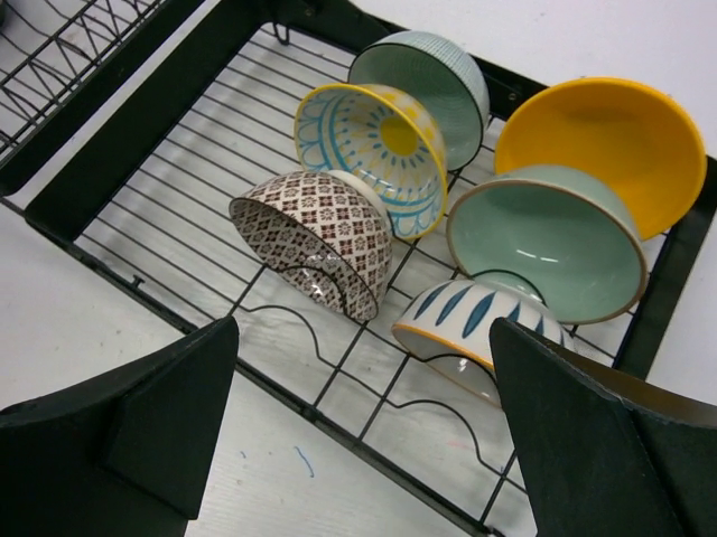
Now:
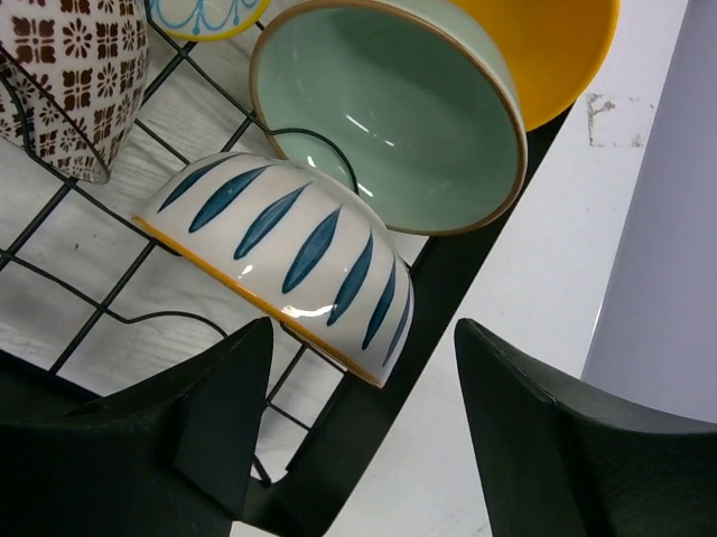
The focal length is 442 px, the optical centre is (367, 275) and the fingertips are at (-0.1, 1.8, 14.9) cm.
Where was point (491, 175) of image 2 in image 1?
[622, 271]
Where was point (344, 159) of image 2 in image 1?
[527, 281]
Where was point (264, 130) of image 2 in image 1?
[467, 276]
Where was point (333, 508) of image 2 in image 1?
out of view
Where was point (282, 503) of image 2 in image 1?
out of view
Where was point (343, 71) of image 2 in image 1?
[505, 224]
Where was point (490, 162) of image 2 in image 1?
[620, 262]
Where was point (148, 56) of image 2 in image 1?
[390, 247]
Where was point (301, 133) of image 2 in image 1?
[492, 272]
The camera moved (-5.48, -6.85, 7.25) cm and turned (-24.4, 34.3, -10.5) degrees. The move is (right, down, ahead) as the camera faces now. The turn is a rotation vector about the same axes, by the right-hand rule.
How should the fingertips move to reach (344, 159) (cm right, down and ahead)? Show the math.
Match in image 1: (527, 281)
Lens distortion: small
With the camera's turn undone = (527, 281) rotated by (24.4, -34.3, 10.5) degrees = (268, 86)
Parallax in x = 268 - 344 = -76 px
Pixels from centre = 268 - 367 = -99 px
Depth = (focal length · move right - pixels from centre · move ahead) / parallax = (442 · (-5.48) - (-99) · 7.25) / (-76) = (-2422.16 - (-717.75)) / (-76) = -1704.41 / (-76) = 22.4 cm
Right of the camera = (x - centre x) · depth / focal length = (344 - 367) · 22.4 / 442 = -1.2 cm
Down from the camera = (y - centre y) · depth / focal length = (159 - 275) · 22.4 / 442 = -5.9 cm
Offset = (right, down, depth) - fingertips = (-1.2, -5.9, 22.4) - (-0.1, 1.8, 14.9) = (-1.1, -7.7, 7.5) cm
Would closing now pinch that exact spot? no
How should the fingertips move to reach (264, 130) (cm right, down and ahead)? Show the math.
Match in image 1: (467, 276)
Lens distortion: small
With the camera's turn undone = (467, 276) rotated by (24.4, -34.3, 10.5) degrees = (204, 60)
Parallax in y = 60 - 130 = -70 px
Pixels from centre = 60 - 275 = -215 px
Depth = (focal length · move down - pixels from centre · move ahead) / parallax = (442 · (-6.85) - (-215) · 7.25) / (-70) = (-3027.7 - (-1558.75)) / (-70) = -1468.95 / (-70) = 21.0 cm
Right of the camera = (x - centre x) · depth / focal length = (264 - 367) · 21.0 / 442 = -4.9 cm
Down from the camera = (y - centre y) · depth / focal length = (130 - 275) · 21.0 / 442 = -6.9 cm
Offset = (right, down, depth) - fingertips = (-4.9, -6.9, 21.0) - (-0.1, 1.8, 14.9) = (-4.8, -8.7, 6.1) cm
Would closing now pinch that exact spot? no
